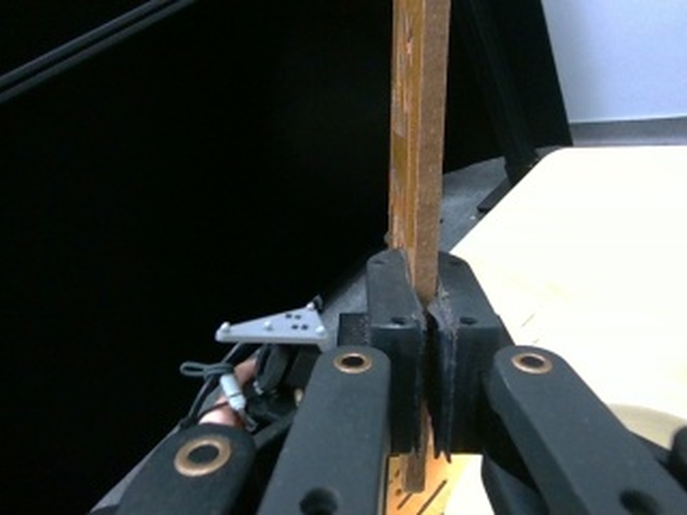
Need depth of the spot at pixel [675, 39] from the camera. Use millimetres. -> It's roughly 1299 mm from the lens.
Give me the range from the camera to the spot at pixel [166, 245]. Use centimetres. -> Depth: 120.7 cm.
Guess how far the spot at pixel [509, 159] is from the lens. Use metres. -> Depth: 1.617 m.
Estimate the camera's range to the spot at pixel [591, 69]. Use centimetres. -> 153.5 cm or so.
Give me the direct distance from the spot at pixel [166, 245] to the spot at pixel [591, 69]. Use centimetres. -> Around 146.9 cm, point to point.
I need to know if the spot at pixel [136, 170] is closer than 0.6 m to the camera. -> no
